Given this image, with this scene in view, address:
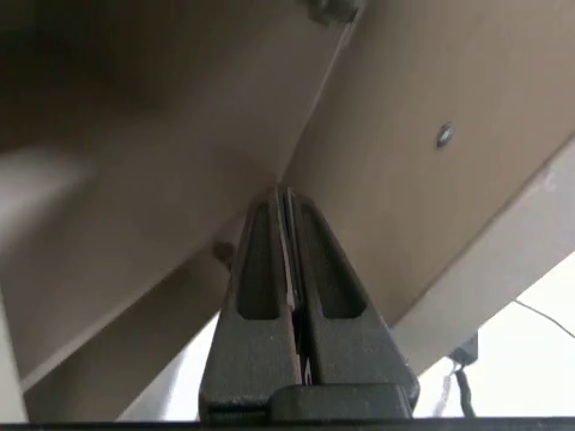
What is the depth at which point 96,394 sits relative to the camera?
1.596ft

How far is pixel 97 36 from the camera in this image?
0.533 metres

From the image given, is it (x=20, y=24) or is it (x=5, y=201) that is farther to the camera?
(x=20, y=24)

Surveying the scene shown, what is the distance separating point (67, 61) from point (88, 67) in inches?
1.24

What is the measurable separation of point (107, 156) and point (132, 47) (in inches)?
7.31

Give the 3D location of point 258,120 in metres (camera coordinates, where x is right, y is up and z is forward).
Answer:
(-0.039, 0.122, 0.502)

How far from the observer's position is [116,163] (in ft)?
1.419

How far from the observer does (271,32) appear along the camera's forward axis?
44.3 cm

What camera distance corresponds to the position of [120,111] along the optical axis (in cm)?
50.7

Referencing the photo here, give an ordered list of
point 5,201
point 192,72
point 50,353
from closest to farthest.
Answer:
point 50,353 → point 5,201 → point 192,72

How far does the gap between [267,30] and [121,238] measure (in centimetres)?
28.3

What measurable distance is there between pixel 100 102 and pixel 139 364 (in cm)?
37.1

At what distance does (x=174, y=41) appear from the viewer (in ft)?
1.619

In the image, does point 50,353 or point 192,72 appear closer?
point 50,353

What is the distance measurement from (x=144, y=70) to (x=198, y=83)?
89 millimetres

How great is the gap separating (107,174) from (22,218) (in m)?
0.102

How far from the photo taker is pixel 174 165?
0.466 meters

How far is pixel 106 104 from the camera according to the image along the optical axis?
50.6 centimetres

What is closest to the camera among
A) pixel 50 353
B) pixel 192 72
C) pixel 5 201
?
pixel 50 353

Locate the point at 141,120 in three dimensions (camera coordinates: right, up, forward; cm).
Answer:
(-19.7, 12.9, 51.2)

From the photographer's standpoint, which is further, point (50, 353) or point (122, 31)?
point (122, 31)

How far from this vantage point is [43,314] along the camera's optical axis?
280 mm

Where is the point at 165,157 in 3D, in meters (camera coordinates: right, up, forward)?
(-0.151, 0.072, 0.472)
